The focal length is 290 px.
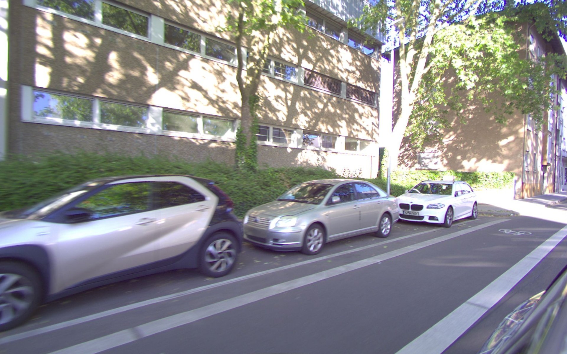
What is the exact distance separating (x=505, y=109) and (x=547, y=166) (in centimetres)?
967

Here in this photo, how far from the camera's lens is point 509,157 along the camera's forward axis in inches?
837

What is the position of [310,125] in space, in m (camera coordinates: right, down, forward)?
(1.97, -2.96, 18.80)

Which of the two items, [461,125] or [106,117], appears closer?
[106,117]

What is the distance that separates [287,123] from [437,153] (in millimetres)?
15239

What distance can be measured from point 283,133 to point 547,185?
2617cm

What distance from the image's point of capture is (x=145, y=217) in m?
3.74

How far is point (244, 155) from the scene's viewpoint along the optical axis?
10.8 meters

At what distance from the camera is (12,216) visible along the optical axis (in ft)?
11.1

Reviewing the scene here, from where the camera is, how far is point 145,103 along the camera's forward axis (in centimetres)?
1240

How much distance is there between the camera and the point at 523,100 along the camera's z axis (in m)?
18.0

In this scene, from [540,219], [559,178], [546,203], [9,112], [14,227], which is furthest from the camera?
[559,178]

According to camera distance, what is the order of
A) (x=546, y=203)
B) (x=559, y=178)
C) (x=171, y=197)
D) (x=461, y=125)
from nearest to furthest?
(x=171, y=197)
(x=546, y=203)
(x=461, y=125)
(x=559, y=178)

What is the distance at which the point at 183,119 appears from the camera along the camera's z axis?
15772mm

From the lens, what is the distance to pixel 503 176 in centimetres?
1739

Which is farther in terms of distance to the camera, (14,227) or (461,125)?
(461,125)

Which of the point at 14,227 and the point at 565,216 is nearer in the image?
the point at 14,227

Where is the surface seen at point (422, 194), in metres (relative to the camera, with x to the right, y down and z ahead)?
(4.93, 0.71, 10.15)

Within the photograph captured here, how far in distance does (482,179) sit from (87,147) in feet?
69.2

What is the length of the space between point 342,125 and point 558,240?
14520 millimetres

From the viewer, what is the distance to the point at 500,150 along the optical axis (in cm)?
2163

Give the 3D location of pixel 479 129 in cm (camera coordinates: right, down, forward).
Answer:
(1547, -331, 2271)

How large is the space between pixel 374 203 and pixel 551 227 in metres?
7.17
